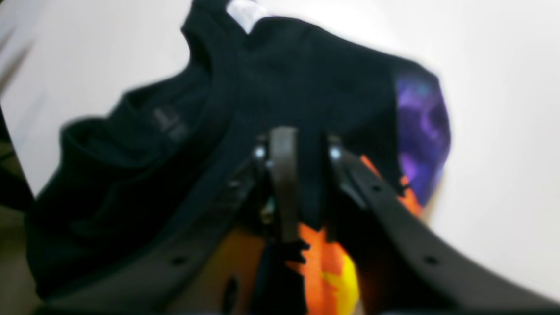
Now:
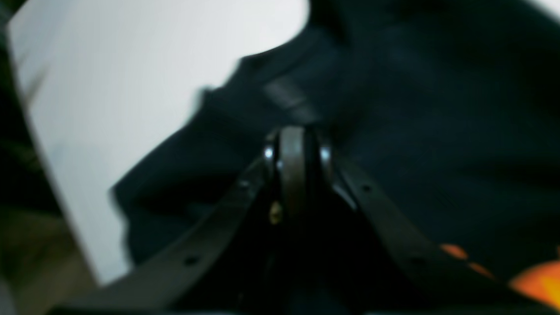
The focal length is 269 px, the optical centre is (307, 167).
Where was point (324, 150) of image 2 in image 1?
on the gripper
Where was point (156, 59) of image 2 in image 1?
[137, 62]
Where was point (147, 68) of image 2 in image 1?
[128, 70]
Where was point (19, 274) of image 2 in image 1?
out of view
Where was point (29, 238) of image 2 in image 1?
out of view
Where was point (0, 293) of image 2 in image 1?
out of view
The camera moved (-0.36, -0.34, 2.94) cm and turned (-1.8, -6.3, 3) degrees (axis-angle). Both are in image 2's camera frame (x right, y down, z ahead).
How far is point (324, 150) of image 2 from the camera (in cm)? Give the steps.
In image 1: it moves with the camera, so can't triangulate
Depth ~ 9.6 cm
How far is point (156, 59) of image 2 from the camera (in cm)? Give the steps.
In image 1: (137, 62)
Lens distortion: small
With the camera's turn undone = (137, 62) rotated by (1.8, 6.3, -3) degrees = (169, 67)
Parallax in x = 169 - 156 = 13 px
Pixels from centre = 169 - 307 = -138 px
Depth = (focal length * move right - pixels from centre * move ahead) / parallax = (269 * (-0.36) - (-138) * 2.94) / 13 = (-96.84 - (-405.72)) / 13 = 308.88 / 13 = 23.8 cm
